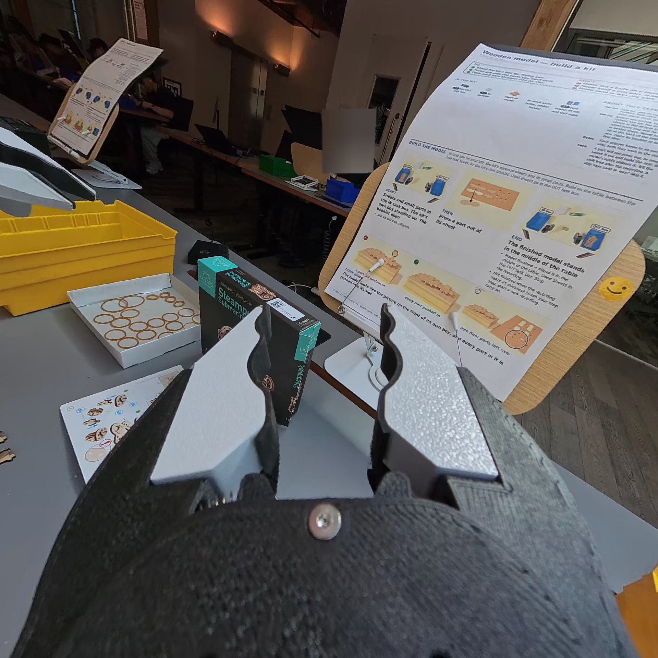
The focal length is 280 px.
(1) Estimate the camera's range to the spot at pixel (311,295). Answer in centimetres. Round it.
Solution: Around 225 centimetres.
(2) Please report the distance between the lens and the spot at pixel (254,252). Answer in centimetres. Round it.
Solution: I'd say 268 centimetres.
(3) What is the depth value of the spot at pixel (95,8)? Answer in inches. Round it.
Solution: 174 inches or so.
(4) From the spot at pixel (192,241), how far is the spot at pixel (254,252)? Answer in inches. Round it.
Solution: Looks like 77 inches.
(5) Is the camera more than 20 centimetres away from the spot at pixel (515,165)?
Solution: yes
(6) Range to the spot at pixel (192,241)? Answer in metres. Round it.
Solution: 0.82 metres, roughly.
